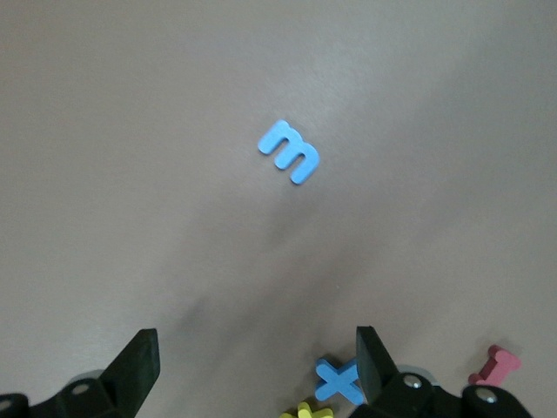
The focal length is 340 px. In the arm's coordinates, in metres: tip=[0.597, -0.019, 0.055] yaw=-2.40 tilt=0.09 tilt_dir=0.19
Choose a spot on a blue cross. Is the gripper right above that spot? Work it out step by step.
Blue cross: pixel (339, 380)
Where the gripper would land: (269, 294)
Gap right in the image ≈ 0.046 m
Gap up in the image ≈ -0.056 m
Image right, in the arm's axes = (cos(yaw), sin(yaw)) = (cos(-2.40), sin(-2.40)) = (-0.737, -0.675)
Image up, in the arm's axes = (-sin(yaw), cos(yaw)) = (0.675, -0.737)
Move = gap right * image right + gap up * image up = 0.046 * (-0.737, -0.675) + (-0.056) * (0.675, -0.737) = (-0.072, 0.010) m
Target = tip + move = (0.597, -0.019) + (-0.072, 0.010) = (0.525, -0.009) m
Distance to move = sqrt((-0.072)^2 + 0.010^2) = 0.073 m
Lined up (within 0.02 m)? 0.073 >= 0.02, so no
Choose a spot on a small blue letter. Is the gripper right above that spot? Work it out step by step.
Small blue letter: pixel (281, 132)
Where the gripper would land: (269, 294)
Gap right in the image ≈ 0.010 m
Gap up in the image ≈ 0.104 m
Image right, in the arm's axes = (cos(yaw), sin(yaw)) = (cos(-2.40), sin(-2.40)) = (-0.737, -0.675)
Image up, in the arm's axes = (-sin(yaw), cos(yaw)) = (0.675, -0.737)
Move = gap right * image right + gap up * image up = 0.010 * (-0.737, -0.675) + 0.104 * (0.675, -0.737) = (0.063, -0.083) m
Target = tip + move = (0.597, -0.019) + (0.063, -0.083) = (0.660, -0.102) m
Distance to move = sqrt(0.063^2 + (-0.083)^2) = 0.104 m
Lined up (within 0.02 m)? 0.104 >= 0.02, so no
